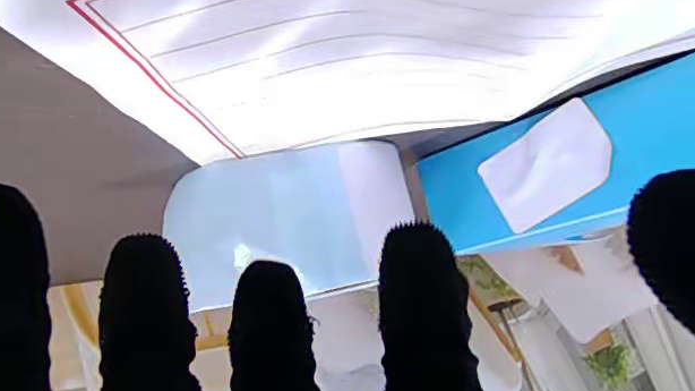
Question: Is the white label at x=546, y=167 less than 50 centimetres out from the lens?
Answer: yes

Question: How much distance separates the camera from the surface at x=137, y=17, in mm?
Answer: approximately 136 millimetres

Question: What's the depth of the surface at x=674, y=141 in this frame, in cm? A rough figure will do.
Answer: approximately 29 centimetres

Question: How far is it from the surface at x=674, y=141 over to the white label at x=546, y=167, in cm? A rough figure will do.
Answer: approximately 5 centimetres

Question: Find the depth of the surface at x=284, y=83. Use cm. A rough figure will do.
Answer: approximately 20 centimetres

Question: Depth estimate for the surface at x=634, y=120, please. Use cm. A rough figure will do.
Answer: approximately 30 centimetres

